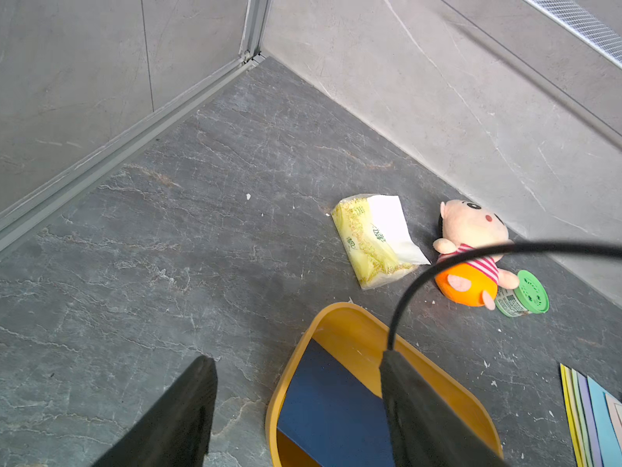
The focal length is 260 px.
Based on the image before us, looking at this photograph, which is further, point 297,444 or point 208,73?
point 208,73

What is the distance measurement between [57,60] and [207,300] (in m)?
0.291

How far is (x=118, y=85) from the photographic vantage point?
0.343 m

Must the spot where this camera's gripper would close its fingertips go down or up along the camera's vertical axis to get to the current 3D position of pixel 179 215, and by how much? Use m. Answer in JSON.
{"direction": "up", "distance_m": 0.069}

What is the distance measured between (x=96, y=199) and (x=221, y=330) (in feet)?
0.683

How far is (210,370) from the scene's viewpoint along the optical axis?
0.092 metres

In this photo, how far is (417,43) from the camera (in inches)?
18.72

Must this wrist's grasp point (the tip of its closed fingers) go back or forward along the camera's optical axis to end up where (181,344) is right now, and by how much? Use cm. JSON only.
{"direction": "forward", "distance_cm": 17.7}

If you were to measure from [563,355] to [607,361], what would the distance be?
5.04 inches

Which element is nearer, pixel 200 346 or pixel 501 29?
pixel 200 346

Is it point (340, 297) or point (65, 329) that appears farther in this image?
point (340, 297)

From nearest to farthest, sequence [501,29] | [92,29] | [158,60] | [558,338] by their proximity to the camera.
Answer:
[92,29] → [158,60] → [501,29] → [558,338]

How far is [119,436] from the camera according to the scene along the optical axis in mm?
228

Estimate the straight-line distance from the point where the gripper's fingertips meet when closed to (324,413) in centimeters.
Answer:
23.8

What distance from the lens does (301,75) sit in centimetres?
58.5

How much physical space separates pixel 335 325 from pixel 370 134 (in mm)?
406

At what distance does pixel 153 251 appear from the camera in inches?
11.80

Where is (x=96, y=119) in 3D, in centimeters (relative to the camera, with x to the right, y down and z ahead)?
(-29.7, -14.8, 34.2)

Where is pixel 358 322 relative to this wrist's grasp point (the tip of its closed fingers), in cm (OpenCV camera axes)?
(5.9, 5.0, 21.6)

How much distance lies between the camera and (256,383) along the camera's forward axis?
0.287 metres

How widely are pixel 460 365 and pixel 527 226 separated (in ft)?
1.378

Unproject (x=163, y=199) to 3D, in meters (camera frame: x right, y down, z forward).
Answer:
(-0.192, -0.042, 0.330)

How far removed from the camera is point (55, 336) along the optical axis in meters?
0.236

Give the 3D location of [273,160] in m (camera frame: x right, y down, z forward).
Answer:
(-0.063, -0.114, 0.430)

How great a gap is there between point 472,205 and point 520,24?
0.273m

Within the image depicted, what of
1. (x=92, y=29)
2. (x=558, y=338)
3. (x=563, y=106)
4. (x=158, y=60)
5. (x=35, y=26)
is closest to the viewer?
(x=35, y=26)

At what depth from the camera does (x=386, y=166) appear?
53.9 cm
